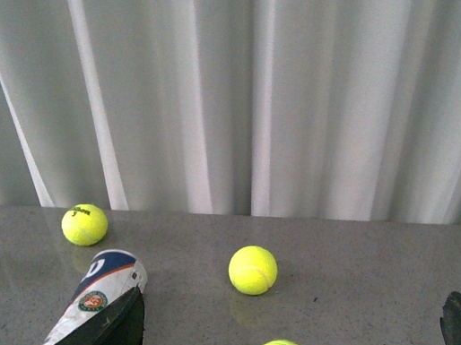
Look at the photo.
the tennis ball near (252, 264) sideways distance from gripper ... left by 0.016 m
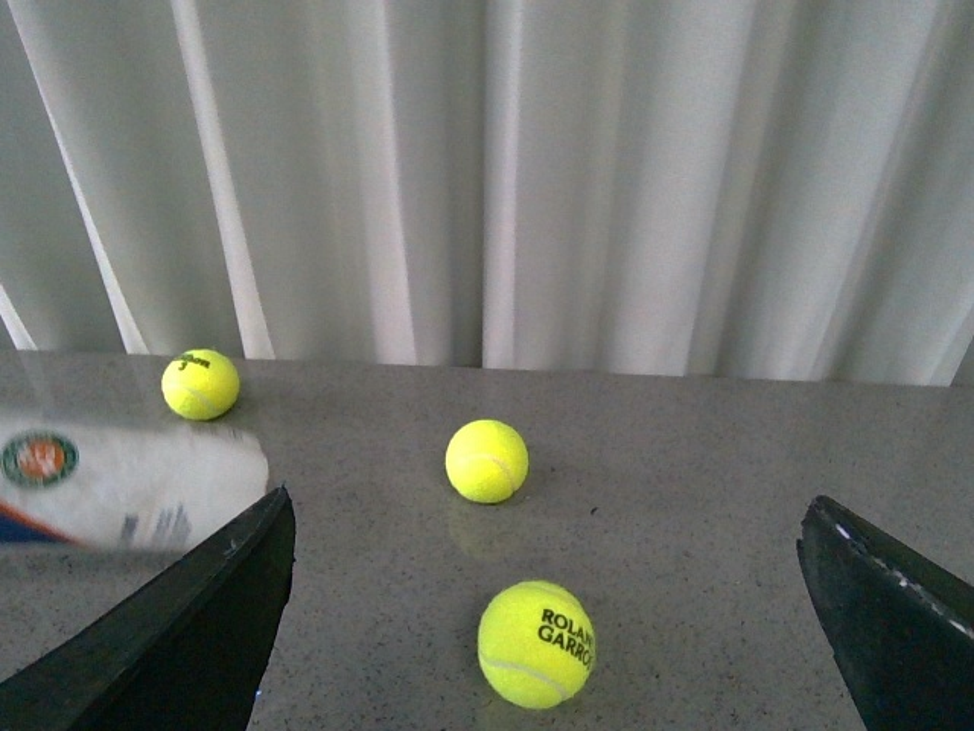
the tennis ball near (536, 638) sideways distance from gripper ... right by 0.018 m
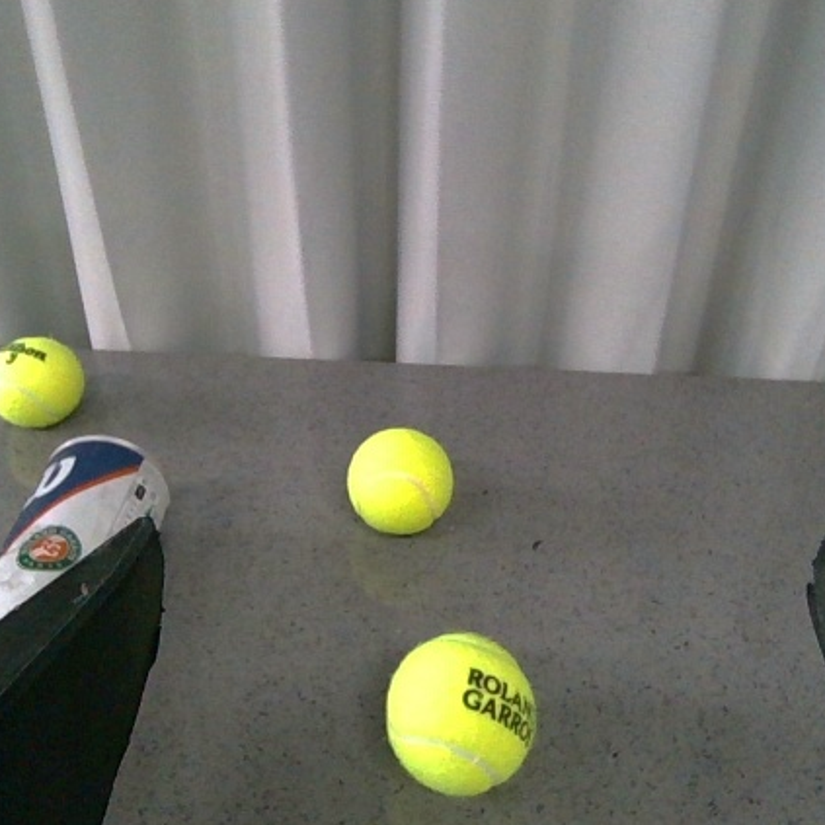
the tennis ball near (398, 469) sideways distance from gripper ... left by 0.016 m
